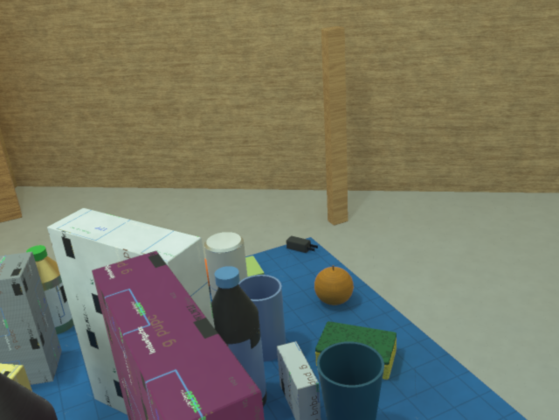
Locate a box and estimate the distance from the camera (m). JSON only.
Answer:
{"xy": [298, 382], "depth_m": 0.708}

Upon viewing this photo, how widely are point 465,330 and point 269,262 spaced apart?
148.1cm

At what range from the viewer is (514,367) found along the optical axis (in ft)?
6.903

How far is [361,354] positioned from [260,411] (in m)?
0.399

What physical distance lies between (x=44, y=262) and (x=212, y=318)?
38.0 centimetres

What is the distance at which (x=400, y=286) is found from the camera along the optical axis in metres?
2.617

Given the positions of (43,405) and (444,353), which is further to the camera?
(444,353)

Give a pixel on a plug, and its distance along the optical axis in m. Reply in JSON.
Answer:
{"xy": [300, 244], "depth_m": 1.125}

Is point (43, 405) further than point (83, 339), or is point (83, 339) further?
point (83, 339)

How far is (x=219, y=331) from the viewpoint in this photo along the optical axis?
69.8 cm

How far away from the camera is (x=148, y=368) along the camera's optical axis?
34.6 centimetres

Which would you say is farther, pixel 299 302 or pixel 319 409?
pixel 299 302

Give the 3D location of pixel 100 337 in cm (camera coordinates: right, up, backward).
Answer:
(-22.9, -16.3, -72.3)

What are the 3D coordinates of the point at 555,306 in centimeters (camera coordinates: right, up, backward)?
(115.3, -40.5, -241.2)

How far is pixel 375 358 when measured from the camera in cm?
69.2

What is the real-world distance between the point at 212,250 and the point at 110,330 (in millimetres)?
473

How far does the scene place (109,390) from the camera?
2.525 feet

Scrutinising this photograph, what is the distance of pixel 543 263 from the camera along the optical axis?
2709 mm

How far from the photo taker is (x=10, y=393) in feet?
1.413
